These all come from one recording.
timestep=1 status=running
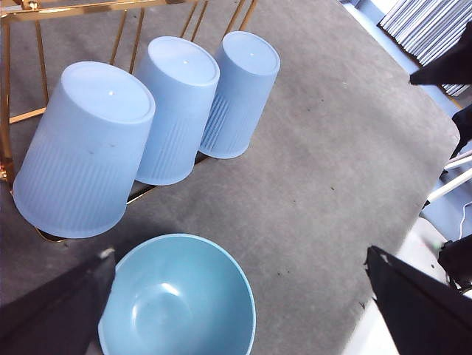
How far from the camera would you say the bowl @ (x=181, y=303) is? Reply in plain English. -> I'd say 29.7cm.
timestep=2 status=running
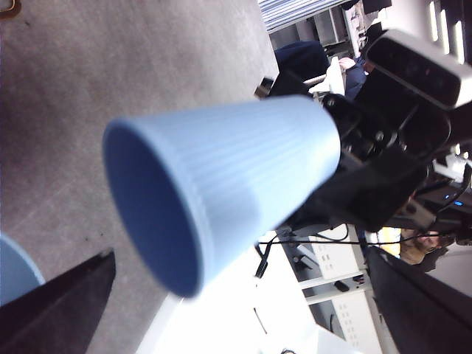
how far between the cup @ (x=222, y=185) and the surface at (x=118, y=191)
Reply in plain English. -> They're about 4.2cm apart.
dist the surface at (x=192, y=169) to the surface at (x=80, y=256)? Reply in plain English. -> Around 19.8cm.
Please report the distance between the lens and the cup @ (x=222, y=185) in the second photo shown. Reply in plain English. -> Its depth is about 10.3cm.
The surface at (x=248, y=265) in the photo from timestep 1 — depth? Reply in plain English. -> Somewhere near 36.2cm.
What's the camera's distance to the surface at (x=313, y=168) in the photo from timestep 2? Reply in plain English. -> Roughly 14.8cm from the viewpoint.
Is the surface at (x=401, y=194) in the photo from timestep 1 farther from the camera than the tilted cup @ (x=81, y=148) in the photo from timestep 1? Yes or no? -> yes
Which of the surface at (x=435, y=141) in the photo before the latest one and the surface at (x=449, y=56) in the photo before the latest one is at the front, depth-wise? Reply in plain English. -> The surface at (x=449, y=56) in the photo before the latest one.
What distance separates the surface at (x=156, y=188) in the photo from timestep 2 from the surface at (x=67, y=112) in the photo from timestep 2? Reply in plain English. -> About 20.4cm apart.
